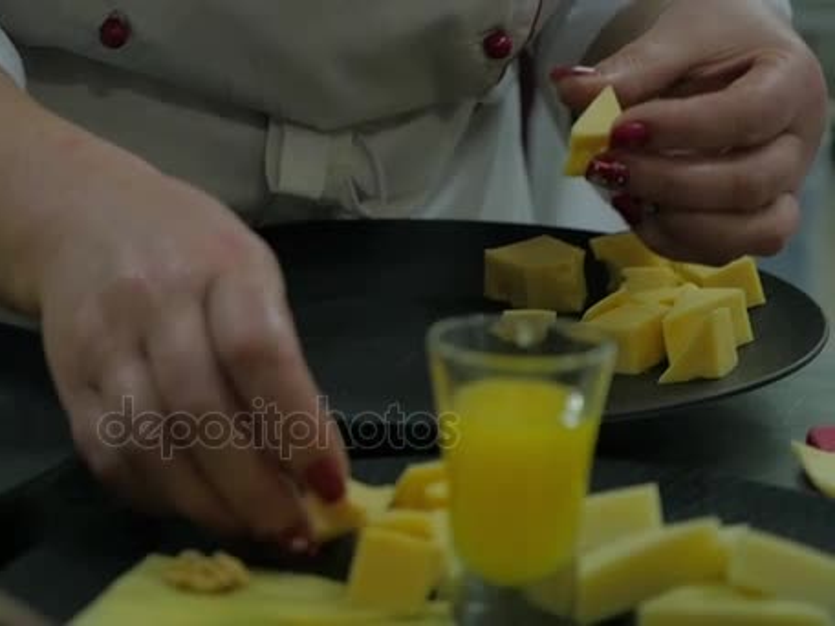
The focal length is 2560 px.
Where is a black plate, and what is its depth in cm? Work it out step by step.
Location: (444, 277)
Edge pixels: (290, 293), (817, 354)
Size in the image = √((817 - 290)² + (354 - 293)²) = 531 px
Physical size ≈ 27.0 cm
Depth = focal length · physical size / size in the image = 2560 · 27.0 / 531 = 130.2 cm
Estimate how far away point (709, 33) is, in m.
1.303
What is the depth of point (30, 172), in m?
1.036
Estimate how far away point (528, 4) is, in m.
1.355
